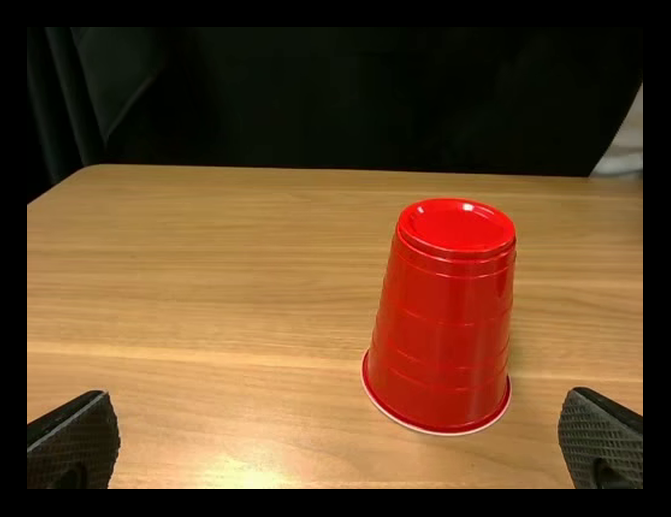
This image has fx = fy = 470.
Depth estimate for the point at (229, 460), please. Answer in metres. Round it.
0.26 m
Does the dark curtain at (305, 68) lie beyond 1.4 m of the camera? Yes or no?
no
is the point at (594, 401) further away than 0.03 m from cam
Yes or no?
yes
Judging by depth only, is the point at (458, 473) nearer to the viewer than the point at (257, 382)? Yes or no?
yes
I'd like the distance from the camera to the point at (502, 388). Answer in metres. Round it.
0.28 m
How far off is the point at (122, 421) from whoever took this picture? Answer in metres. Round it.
0.28 m
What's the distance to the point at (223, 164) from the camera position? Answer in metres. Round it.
0.68 m
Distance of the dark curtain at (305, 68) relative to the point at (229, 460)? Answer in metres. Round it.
0.49 m
